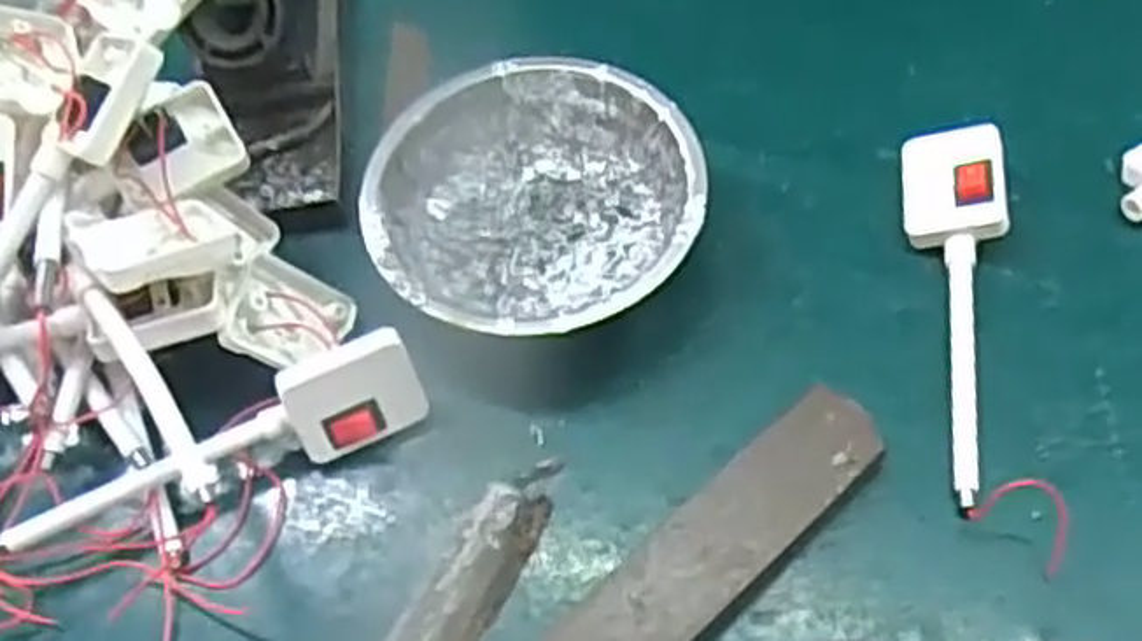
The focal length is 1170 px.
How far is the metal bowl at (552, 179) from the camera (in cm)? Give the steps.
Endpoints: (357, 199), (707, 199)
True size ≈ 13.5 cm
Apparent size = 707 − 357 = 350 px
Depth = focal length × true size / apparent size = 1170 × 13.5 / 350 = 45.1 cm
